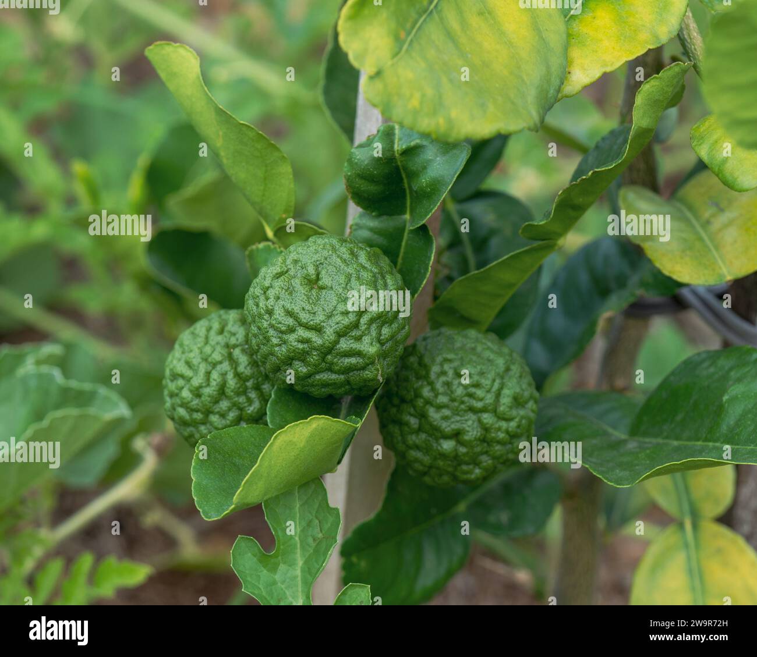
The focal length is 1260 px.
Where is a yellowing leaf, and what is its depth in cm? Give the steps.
Location: (695, 491)
Opposite edges: (650, 494), (735, 488)
Size in pixels = sqrt((735 - 650)^2 + (494 - 488)^2) = 85 px
Physical size ≈ 3.4 cm
Depth = focal length * physical size / size in pixels = 1260 * 3.4 / 85 = 50.4 cm
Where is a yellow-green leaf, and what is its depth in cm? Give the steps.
Location: (229, 135)
Opposite edges: (156, 43), (290, 214)
Size in pixels = sqrt((290 - 156)^2 + (214 - 43)^2) = 217 px
Physical size ≈ 7.0 cm
Depth = focal length * physical size / size in pixels = 1260 * 7.0 / 217 = 40.6 cm
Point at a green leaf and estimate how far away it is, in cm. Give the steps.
Location: (434, 532)
Opposite edges: (345, 573), (544, 482)
Size in pixels = sqrt((544 - 345)^2 + (573 - 482)^2) = 219 px
Physical size ≈ 8.1 cm
Depth = focal length * physical size / size in pixels = 1260 * 8.1 / 219 = 46.6 cm
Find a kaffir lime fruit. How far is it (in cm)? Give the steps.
Location: (326, 318)
Opposite edges: (282, 254), (375, 389)
Size in pixels = sqrt((375 - 282)^2 + (389 - 254)^2) = 164 px
Physical size ≈ 4.9 cm
Depth = focal length * physical size / size in pixels = 1260 * 4.9 / 164 = 37.6 cm
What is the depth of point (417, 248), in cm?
40.7
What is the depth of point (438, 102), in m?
0.349
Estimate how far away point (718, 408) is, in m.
0.400
